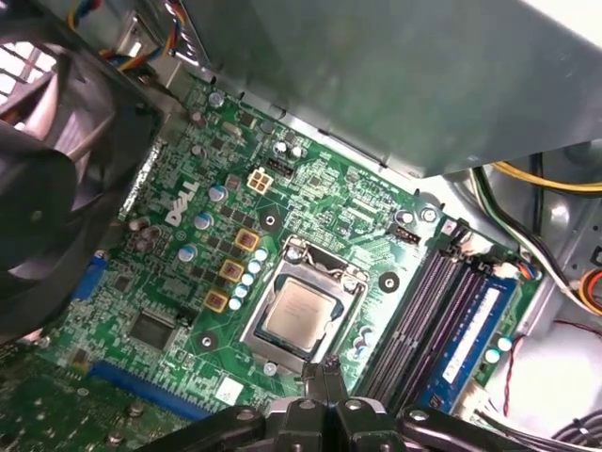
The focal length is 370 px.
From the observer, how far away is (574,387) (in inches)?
9.21

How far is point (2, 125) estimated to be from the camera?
0.304 ft

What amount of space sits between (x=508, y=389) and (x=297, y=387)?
0.123 meters

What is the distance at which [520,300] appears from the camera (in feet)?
0.711

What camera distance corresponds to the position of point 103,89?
120mm

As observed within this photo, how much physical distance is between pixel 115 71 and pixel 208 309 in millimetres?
130

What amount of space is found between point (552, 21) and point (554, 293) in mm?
204

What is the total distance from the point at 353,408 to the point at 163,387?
0.455 feet

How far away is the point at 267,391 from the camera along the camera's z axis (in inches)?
8.24

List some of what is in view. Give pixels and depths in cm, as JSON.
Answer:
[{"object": "square cpu", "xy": [299, 314], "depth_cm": 20.3}, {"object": "green board", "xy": [320, 188], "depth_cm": 20.7}]

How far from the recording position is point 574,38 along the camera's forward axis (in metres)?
0.067

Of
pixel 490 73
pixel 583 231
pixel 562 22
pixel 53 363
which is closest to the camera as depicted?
pixel 562 22

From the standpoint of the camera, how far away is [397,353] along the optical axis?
20.8 centimetres

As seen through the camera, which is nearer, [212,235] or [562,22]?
[562,22]

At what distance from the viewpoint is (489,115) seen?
0.350 ft

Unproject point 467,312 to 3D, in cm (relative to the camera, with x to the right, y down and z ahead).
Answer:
(9.1, 4.5, 20.3)

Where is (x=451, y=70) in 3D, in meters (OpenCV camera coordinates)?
(0.039, -0.042, 0.096)

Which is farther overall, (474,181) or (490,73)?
(474,181)
